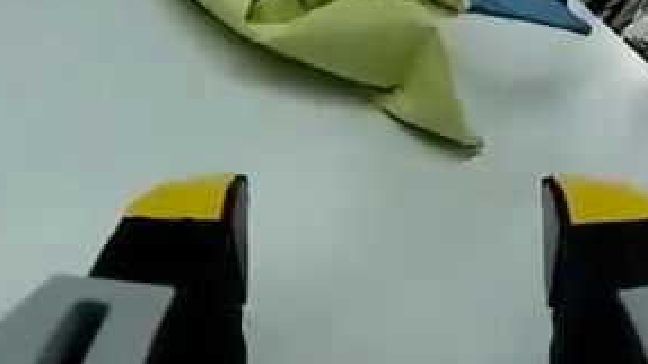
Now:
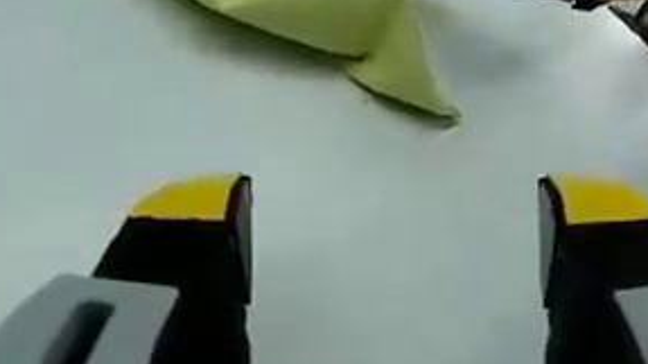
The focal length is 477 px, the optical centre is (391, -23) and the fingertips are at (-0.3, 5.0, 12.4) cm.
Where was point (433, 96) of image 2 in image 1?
[460, 126]
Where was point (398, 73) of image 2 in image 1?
[427, 104]
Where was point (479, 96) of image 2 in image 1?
[504, 125]
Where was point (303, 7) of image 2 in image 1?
[338, 40]
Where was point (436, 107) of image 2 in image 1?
[462, 137]
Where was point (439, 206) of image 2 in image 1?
[464, 229]
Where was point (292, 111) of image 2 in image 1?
[327, 139]
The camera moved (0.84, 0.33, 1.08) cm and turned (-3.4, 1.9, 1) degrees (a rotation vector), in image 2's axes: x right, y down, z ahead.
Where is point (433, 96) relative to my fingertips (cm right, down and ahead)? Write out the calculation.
Match in image 1: (460, 126)
Lens distortion: too large to triangulate
Depth by eye ≈ 24.2 cm
Right of the camera ≈ 2.2 cm
Down from the camera ≈ 6.2 cm
Offset = (right, down, depth) - fingertips = (2.2, 6.2, 24.2) - (-0.3, 5.0, 12.4) = (2.5, 1.2, 11.8) cm
Between the fingers? no
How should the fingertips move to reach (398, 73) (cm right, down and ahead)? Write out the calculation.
Match in image 1: (427, 104)
Lens distortion: small
Corrected for the turn = (427, 104) rotated by (3.4, -1.9, -1) degrees = (413, 73)
Disparity in x = 413 - 398 = 15 px
Pixels from centre = 413 - 391 = 22 px
Depth = (focal length × move right - pixels from centre × move ahead) / disparity = (477 × 0.84 - 22 × 1.08) / 15 = (400.68 - 23.76) / 15 = 376.92 / 15 = 25.1 cm
Right of the camera = (x - centre x) × depth / focal length = (398 - 391) × 25.1 / 477 = 0.4 cm
Down from the camera = (y - centre y) × depth / focal length = (73 - (-23)) × 25.1 / 477 = 5.1 cm
Offset = (right, down, depth) - fingertips = (0.4, 5.1, 25.1) - (-0.3, 5.0, 12.4) = (0.7, 0.1, 12.7) cm
Between the fingers? no
